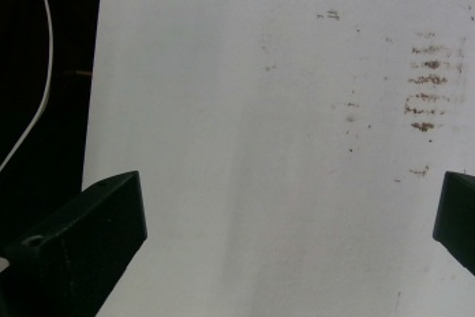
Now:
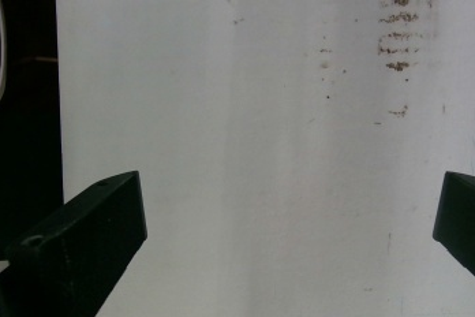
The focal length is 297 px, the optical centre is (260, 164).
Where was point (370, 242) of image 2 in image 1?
[379, 299]
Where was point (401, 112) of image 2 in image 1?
[422, 172]
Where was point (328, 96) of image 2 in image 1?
[351, 149]
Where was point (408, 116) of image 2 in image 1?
[428, 177]
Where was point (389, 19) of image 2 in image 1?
[418, 80]
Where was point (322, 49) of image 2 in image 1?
[350, 103]
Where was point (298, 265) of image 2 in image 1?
[303, 315]
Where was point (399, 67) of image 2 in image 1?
[423, 128]
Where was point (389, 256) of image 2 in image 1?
[397, 315]
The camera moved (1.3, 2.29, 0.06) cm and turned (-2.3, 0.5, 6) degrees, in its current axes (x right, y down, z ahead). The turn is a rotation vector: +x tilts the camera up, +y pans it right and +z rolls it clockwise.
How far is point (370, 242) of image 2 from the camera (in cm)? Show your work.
Match in image 1: (379, 299)
Lens distortion: small
Corrected for the turn = (379, 299) rotated by (2.3, -0.5, -6) degrees = (387, 272)
Parallax in y = 272 - 242 = 30 px
Pixels from centre = 272 - 164 = 108 px
Depth = (focal length * move down - pixels from centre * move ahead) / parallax = (297 * 2.29 - 108 * 0.06) / 30 = (680.13 - 6.48) / 30 = 673.65 / 30 = 22.5 cm
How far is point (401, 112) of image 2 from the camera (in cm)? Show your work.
Match in image 1: (422, 172)
Lens distortion: small
Corrected for the turn = (422, 172) rotated by (2.3, -0.5, -6) degrees = (418, 143)
Parallax in y = 143 - 112 = 31 px
Pixels from centre = 143 - 164 = -21 px
Depth = (focal length * move down - pixels from centre * move ahead) / parallax = (297 * 2.29 - (-21) * 0.06) / 31 = (680.13 - (-1.26)) / 31 = 681.39 / 31 = 22.0 cm
